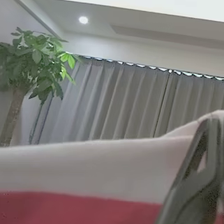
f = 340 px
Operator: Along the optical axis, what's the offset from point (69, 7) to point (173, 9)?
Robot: -0.71 m
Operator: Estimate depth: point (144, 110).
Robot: 4.02 m
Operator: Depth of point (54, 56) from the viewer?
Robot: 3.70 m
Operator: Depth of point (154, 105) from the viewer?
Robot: 4.00 m
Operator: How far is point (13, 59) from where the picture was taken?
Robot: 3.62 m
